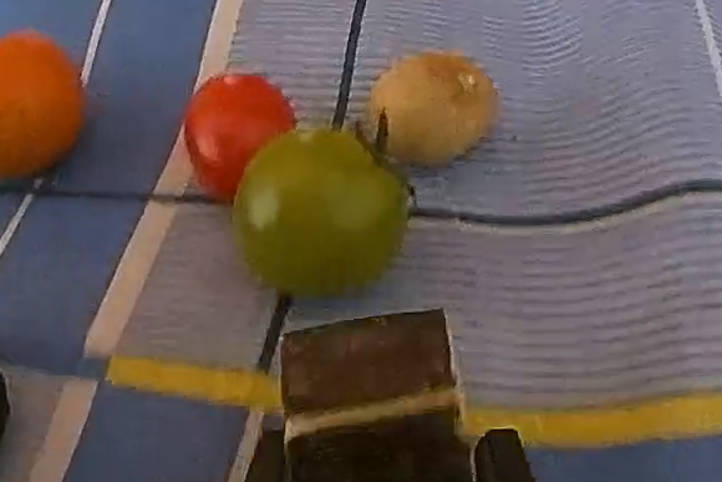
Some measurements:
**Question:** the green fruit at (316,213) broader than 6 centimetres
**Answer:** no

**Question:** Let me know the depth of the green fruit at (316,213). Answer in centimetres. Roughly is fine. Don't use digits.
**Answer:** fourteen centimetres

